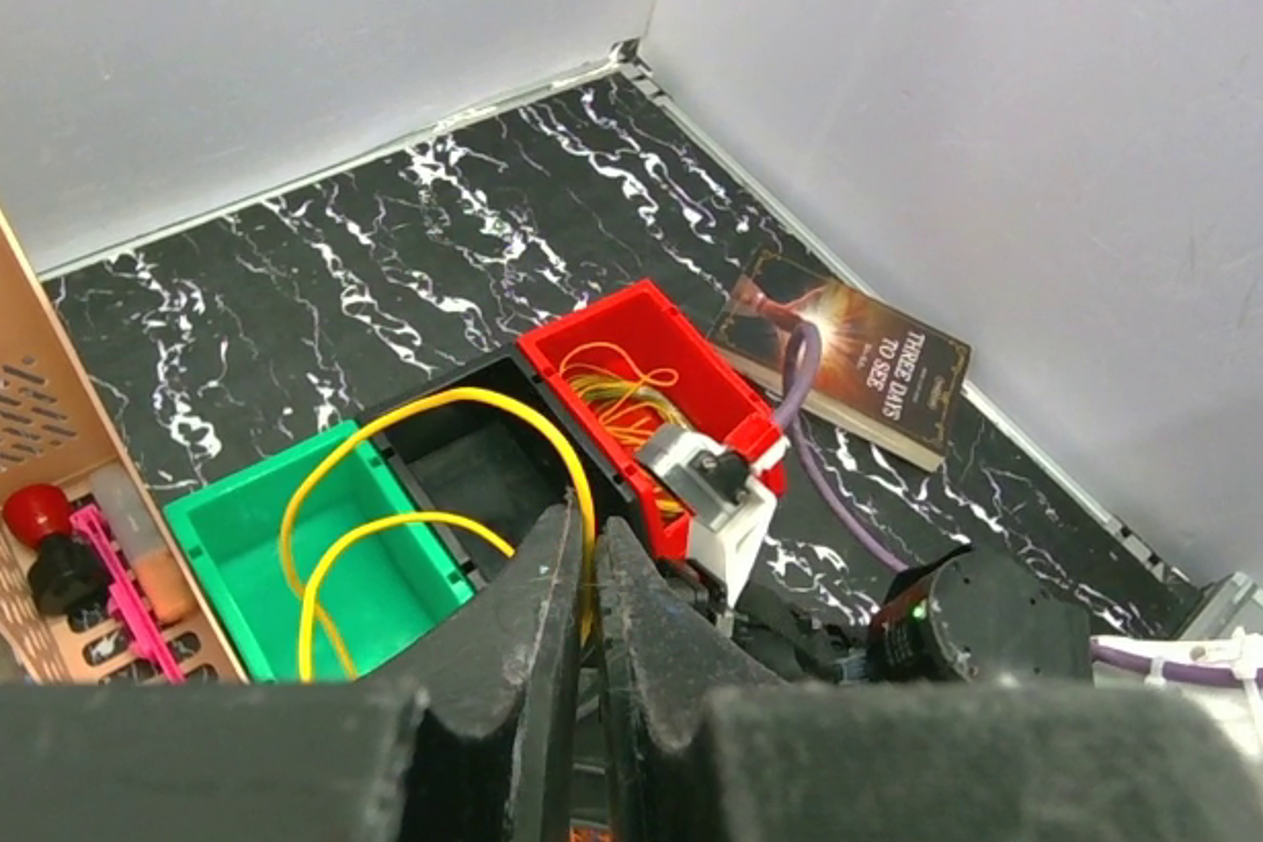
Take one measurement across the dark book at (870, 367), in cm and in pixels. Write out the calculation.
Actual size ≈ 20.3 cm
Edges: (733, 297), (951, 409)
Size in the image = √((951 − 733)² + (409 − 297)²) = 245 px
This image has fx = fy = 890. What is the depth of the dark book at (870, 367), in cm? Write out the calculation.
Depth = focal length × actual size / size in the image = 890 × 20.3 / 245 = 73.7 cm
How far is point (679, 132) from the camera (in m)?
0.878
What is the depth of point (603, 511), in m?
0.578
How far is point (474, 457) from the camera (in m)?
0.638
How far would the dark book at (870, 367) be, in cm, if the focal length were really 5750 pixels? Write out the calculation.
Depth = focal length × actual size / size in the image = 5750 × 20.3 / 245 = 476.4 cm
